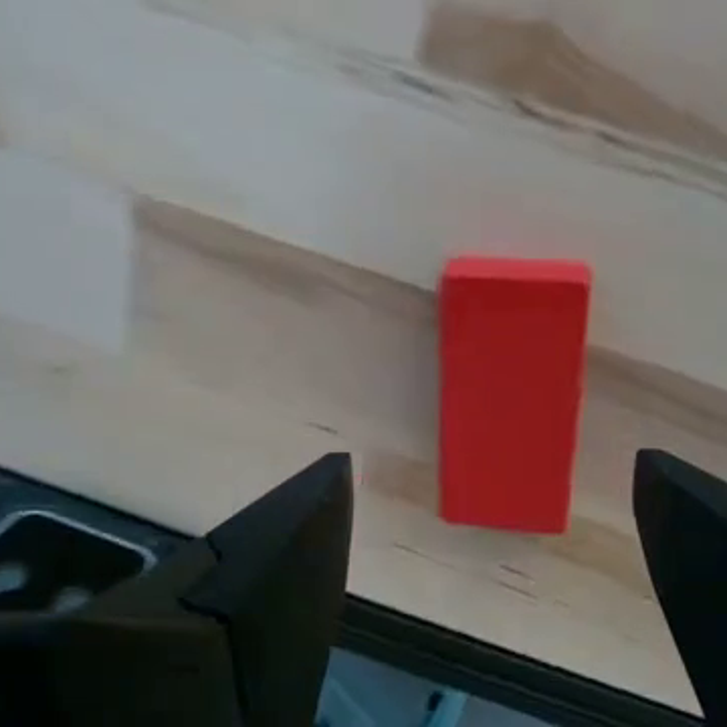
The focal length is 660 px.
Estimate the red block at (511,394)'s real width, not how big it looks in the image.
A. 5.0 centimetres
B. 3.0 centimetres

B.

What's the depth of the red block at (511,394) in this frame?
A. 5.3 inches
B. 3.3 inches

A.

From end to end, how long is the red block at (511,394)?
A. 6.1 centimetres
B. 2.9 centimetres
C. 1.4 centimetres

A.

